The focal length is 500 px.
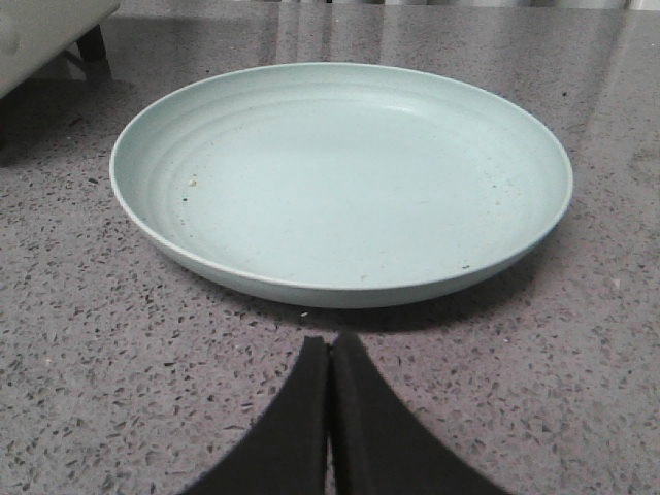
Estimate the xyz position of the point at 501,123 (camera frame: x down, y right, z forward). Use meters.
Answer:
(-0.060, 0.088, 0.268)

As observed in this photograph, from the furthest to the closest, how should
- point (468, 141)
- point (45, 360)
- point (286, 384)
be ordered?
point (468, 141)
point (45, 360)
point (286, 384)

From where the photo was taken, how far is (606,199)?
249 mm

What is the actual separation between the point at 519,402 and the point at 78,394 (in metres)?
0.135

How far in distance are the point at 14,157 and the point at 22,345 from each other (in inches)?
5.53

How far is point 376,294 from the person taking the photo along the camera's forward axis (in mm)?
160

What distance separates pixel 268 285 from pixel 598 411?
10.8 centimetres

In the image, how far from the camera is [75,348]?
17.0cm

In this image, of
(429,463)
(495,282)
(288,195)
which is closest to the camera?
(429,463)

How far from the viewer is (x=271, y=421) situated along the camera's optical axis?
0.259 ft

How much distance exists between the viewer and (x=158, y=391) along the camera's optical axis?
0.516ft

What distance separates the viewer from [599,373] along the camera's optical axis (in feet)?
0.547

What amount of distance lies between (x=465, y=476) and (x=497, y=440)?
0.094 m

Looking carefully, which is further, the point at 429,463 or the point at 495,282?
the point at 495,282

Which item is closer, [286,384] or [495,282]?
[286,384]

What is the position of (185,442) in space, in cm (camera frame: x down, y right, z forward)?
(5.9, -4.2, 14.4)

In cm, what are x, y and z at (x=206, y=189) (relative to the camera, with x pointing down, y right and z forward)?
(-2.3, -6.1, 24.3)

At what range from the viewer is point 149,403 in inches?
6.06

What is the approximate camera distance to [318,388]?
8.8cm

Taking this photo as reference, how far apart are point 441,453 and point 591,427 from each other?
106 mm

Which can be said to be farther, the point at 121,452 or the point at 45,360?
the point at 45,360

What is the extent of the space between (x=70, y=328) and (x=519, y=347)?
155 mm

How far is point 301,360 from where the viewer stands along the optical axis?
0.326 feet
